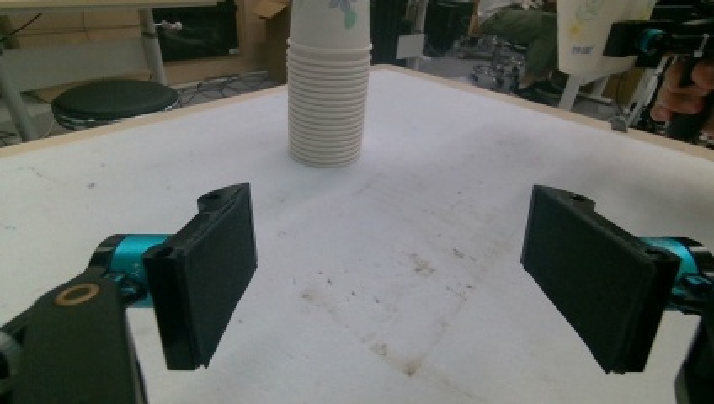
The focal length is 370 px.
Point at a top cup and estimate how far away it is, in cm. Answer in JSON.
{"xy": [329, 21], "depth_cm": 27.5}
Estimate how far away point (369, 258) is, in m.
0.24
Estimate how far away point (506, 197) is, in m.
0.32
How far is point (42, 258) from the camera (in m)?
0.22
